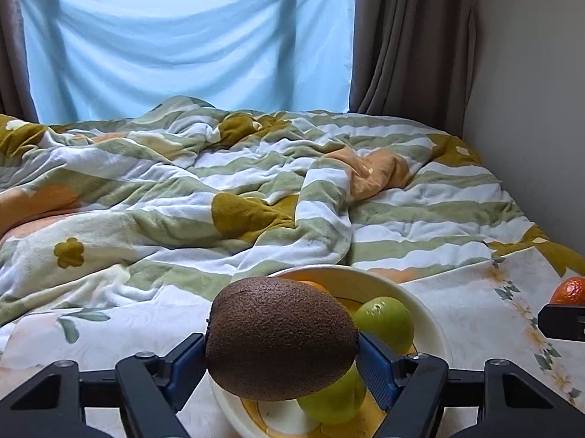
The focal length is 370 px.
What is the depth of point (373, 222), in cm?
77.8
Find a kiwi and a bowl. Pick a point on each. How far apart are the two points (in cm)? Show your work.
Kiwi: at (278, 340), depth: about 11.8 cm
Bowl: at (258, 421), depth: about 25.9 cm
Offset in the image plane: about 9.8 cm
Depth offset = 25.9 - 11.8 = 14.1 cm
Distance = sqrt(offset in the image plane^2 + depth offset^2) = sqrt(9.8^2 + 14.1^2) = 17.2 cm
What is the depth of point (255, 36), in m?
1.21
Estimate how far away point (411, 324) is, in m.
0.28
